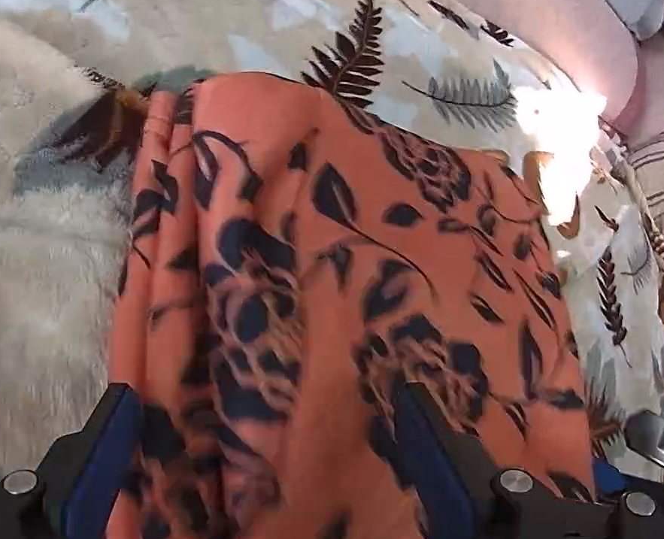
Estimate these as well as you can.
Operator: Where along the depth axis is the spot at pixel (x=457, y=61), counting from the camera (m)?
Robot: Approximately 0.453 m.
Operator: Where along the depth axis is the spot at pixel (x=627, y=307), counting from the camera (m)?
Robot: Approximately 0.483 m.
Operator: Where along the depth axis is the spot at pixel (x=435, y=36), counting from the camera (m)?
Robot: Approximately 0.449 m.
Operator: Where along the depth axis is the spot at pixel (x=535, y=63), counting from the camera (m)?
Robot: Approximately 0.605 m.
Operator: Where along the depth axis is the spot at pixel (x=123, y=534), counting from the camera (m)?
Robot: Approximately 0.104 m.
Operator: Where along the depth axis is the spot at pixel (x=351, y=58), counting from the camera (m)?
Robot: Approximately 0.333 m.
